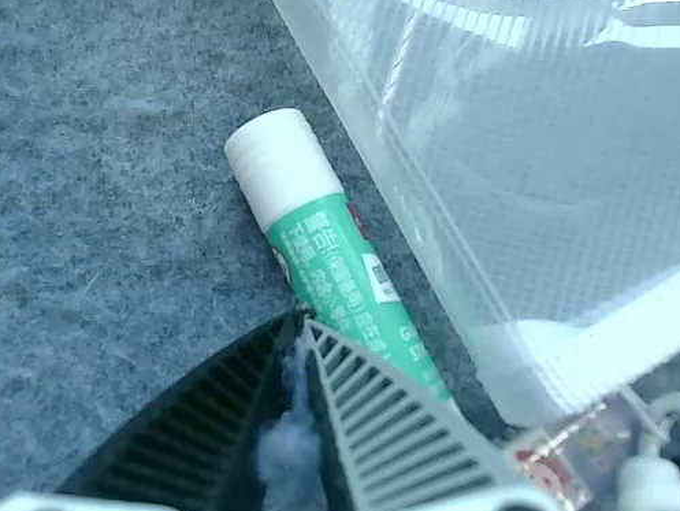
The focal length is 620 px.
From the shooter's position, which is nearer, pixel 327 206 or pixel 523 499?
pixel 523 499

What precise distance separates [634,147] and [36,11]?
15.0 centimetres

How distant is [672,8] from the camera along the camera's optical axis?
14.7 centimetres

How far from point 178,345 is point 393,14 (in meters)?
0.09

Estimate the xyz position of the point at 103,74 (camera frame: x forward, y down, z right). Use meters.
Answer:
(0.150, -0.045, -0.059)

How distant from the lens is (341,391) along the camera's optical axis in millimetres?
105

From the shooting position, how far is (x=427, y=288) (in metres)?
0.14

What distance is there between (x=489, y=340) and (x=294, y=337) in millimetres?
43

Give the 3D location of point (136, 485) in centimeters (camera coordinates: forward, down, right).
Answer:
(8.5, 3.1, -2.8)

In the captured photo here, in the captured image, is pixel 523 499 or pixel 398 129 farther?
pixel 398 129

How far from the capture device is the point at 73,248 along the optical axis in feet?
0.47

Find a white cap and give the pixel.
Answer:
(283, 167)

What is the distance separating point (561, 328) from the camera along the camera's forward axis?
136 mm

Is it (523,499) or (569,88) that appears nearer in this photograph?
(523,499)

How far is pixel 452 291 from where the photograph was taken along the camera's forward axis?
0.14 meters

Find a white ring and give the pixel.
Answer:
[658,469]

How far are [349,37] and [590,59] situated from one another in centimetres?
5.7

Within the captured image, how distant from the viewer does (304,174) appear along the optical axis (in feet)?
0.43

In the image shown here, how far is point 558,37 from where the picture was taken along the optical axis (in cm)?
14.8
